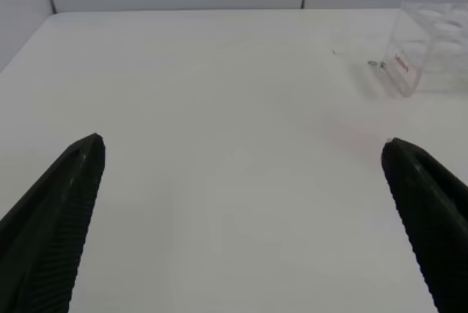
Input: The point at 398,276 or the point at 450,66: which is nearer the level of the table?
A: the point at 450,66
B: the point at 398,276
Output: B
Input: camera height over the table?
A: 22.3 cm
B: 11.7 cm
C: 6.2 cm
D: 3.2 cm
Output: A
